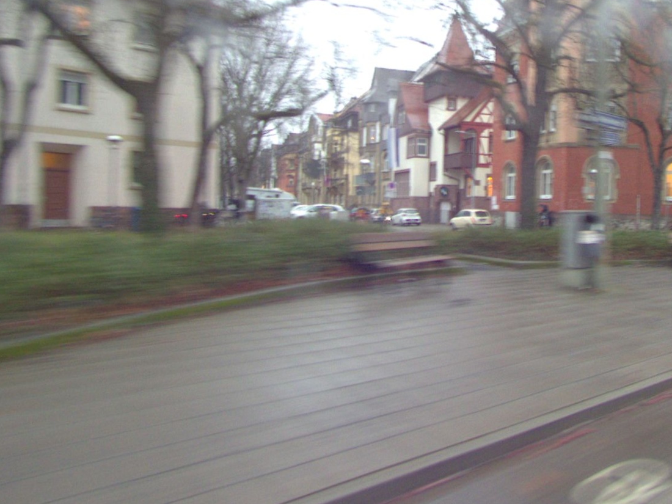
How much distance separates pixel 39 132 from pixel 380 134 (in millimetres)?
48446

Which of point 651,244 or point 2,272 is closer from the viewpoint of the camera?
point 2,272

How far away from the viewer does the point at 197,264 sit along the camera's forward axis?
7.58 metres

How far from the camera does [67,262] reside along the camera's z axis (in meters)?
6.60

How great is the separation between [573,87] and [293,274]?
14.1 m

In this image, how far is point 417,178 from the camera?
5947 cm

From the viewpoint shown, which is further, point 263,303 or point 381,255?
point 381,255

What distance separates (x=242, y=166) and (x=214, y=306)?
46229mm

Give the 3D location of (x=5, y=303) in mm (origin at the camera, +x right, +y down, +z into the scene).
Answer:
(-2934, 432, 5750)

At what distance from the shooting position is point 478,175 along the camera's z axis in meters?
53.5

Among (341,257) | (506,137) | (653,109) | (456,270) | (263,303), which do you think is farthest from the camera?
(506,137)

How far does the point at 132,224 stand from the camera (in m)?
12.8

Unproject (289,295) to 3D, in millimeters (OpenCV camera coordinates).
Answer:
(-600, 562, 8296)

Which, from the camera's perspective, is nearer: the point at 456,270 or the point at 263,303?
the point at 263,303

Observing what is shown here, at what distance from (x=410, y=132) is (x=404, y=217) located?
40.7 feet

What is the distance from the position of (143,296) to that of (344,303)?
7.94ft

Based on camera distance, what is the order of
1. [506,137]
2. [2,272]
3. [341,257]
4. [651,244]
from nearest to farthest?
[2,272] → [341,257] → [651,244] → [506,137]

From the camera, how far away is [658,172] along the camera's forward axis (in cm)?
3084

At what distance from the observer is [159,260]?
288 inches

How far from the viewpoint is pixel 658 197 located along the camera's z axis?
31.1 m

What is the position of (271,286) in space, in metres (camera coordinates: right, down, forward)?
(-0.84, 0.44, 8.29)

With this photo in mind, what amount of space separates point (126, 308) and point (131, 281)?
0.57 m

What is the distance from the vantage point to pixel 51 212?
2650 cm
